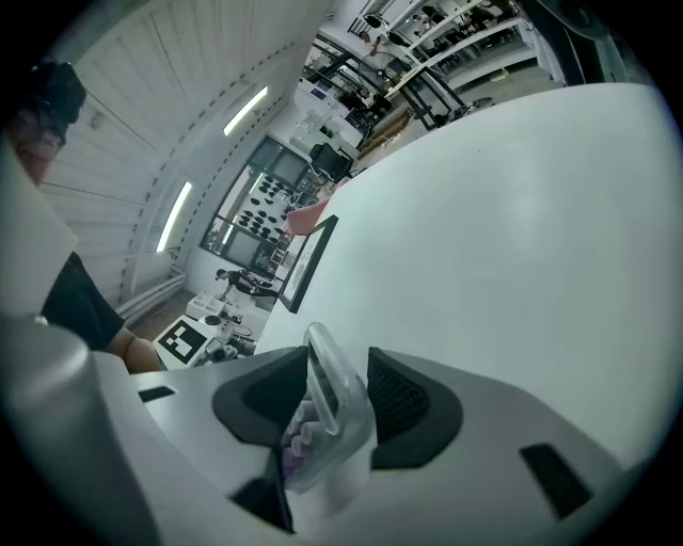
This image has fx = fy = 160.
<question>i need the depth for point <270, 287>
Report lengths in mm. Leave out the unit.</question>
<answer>4512</answer>
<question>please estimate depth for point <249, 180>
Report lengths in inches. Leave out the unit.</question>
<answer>149</answer>
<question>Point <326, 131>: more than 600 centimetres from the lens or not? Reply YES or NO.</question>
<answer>NO</answer>
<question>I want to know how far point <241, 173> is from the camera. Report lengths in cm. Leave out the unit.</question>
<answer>366</answer>
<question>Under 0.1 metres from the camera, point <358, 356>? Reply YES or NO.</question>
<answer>NO</answer>
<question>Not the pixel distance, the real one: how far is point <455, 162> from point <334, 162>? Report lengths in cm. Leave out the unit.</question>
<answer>348</answer>
